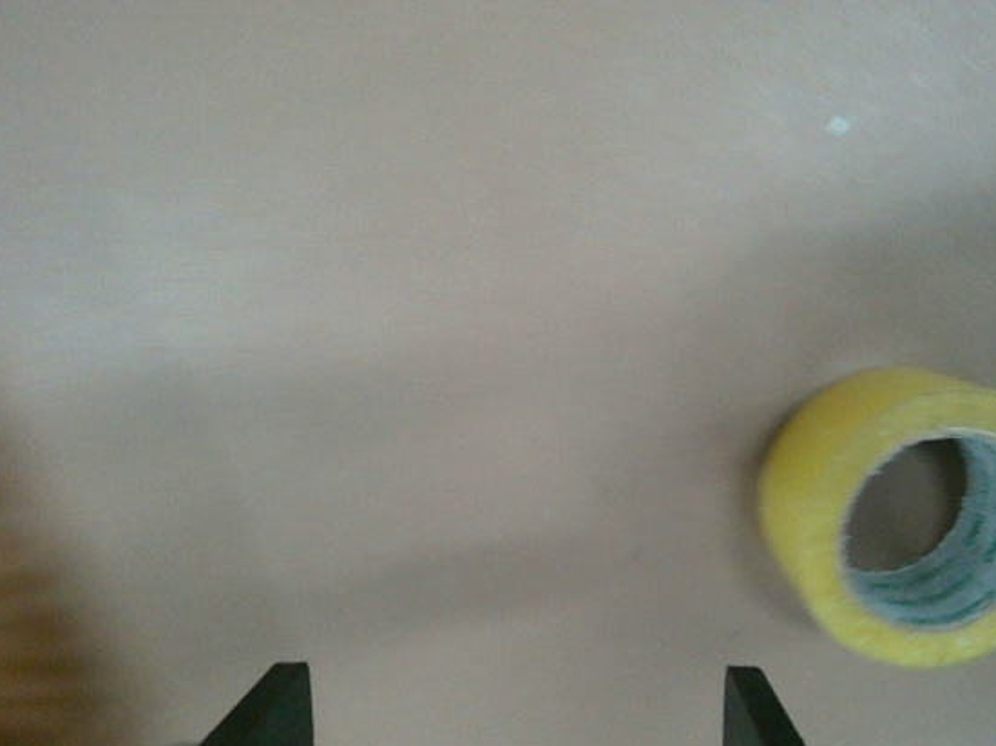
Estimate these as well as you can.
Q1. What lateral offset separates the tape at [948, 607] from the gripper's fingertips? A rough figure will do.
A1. right by 16 centimeters

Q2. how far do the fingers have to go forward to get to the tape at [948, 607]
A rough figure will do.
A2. 11 centimeters

